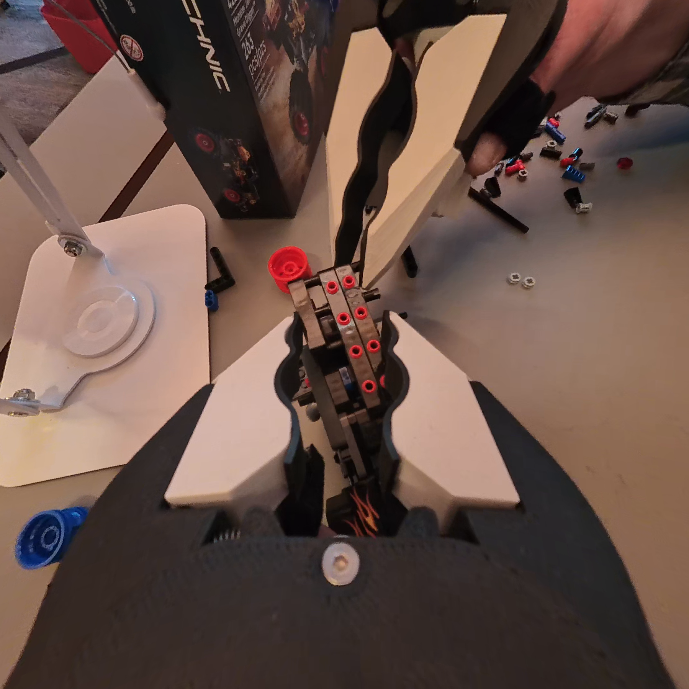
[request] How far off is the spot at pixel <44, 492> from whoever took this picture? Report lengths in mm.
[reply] approximately 210 mm
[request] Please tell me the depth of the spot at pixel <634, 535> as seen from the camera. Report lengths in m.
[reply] approximately 0.167 m
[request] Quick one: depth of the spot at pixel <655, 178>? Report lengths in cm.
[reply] approximately 25.0 cm
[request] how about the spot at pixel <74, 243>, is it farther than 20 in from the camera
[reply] no
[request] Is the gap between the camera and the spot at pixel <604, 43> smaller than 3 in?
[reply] no
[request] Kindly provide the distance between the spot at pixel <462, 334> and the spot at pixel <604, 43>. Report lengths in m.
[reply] approximately 0.153 m
